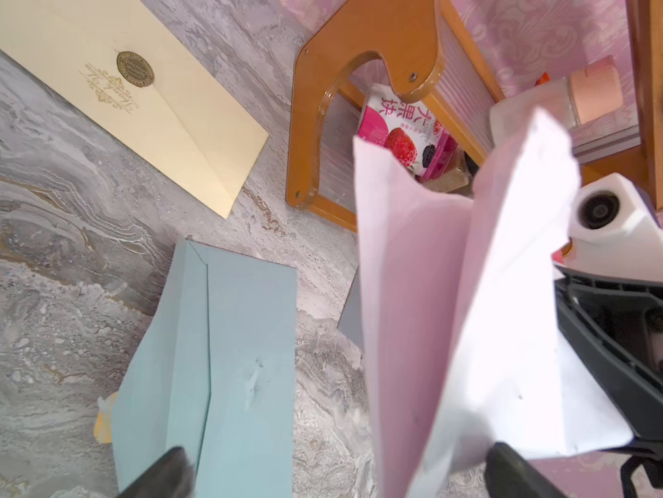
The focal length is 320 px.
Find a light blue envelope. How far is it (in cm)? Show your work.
Pixel: (209, 383)
Endpoints: (115, 402), (293, 407)
Span in pixels = sqrt((293 - 115)^2 + (407 - 402)^2) = 178 px
Actual span: about 14.1 cm
Distance = focal length * actual span / span in pixels = 320 * 14.1 / 178 = 25.3 cm
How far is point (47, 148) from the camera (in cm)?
19.9
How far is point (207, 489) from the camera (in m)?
0.24
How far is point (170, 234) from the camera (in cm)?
24.5
